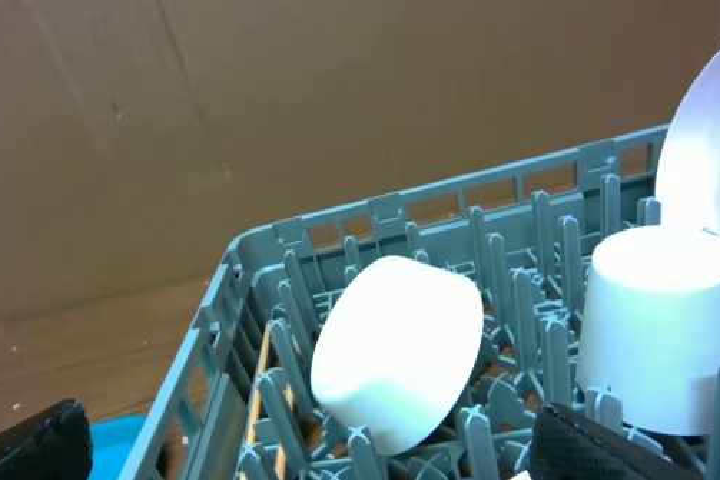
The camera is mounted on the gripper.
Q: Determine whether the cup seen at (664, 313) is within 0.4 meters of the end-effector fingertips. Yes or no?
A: Yes.
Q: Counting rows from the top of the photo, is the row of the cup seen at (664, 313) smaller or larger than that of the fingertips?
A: Smaller.
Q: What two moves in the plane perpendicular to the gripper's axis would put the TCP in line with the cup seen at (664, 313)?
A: Right by 0.16 meters, down by 0.04 meters.
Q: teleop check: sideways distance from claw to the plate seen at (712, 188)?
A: Right by 0.26 meters.
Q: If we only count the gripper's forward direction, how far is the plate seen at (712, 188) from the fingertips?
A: 0.22 meters.
